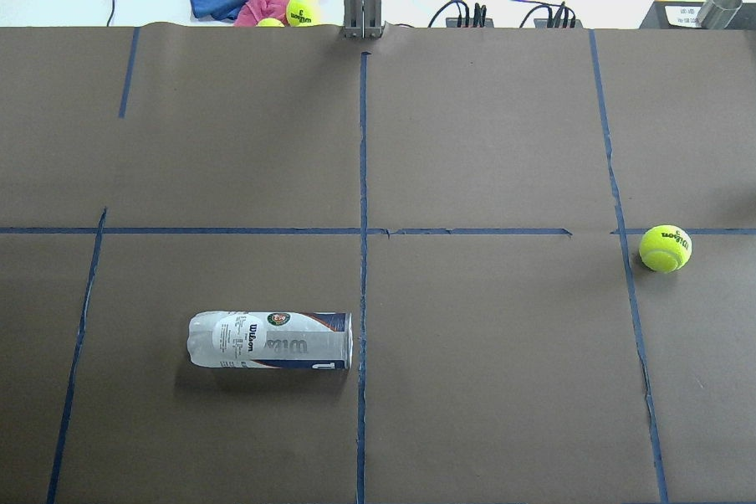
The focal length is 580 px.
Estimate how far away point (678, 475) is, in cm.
77.4
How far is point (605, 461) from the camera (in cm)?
78.3
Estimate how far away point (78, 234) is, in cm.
89.2
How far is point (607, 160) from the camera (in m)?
0.943
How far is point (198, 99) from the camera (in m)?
0.981
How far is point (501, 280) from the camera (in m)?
0.866
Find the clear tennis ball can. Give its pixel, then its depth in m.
(217, 338), 0.762 m
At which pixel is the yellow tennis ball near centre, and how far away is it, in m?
(666, 248), 0.824 m
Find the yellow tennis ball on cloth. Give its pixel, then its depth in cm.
(299, 13), 111.7 cm
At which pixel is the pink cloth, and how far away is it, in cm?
(252, 12), 115.8 cm
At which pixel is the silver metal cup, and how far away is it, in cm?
(715, 14), 107.6 cm
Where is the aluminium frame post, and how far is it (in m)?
(361, 18), 0.990 m
